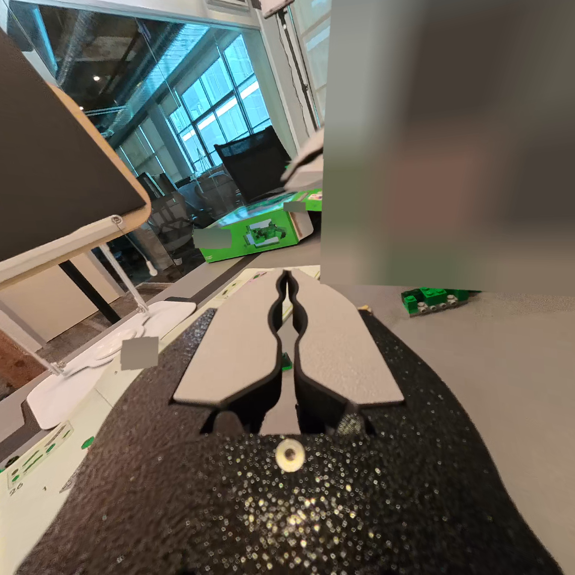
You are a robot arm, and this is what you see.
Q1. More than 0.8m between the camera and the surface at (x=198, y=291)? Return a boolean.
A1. False

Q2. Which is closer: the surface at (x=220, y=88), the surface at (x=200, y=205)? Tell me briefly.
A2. The surface at (x=200, y=205) is nearer.

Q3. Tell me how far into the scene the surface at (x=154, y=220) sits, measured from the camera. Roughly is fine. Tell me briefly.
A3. Maybe 3.5m.

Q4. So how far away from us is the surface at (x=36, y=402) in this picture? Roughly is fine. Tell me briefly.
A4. That's 0.3m.

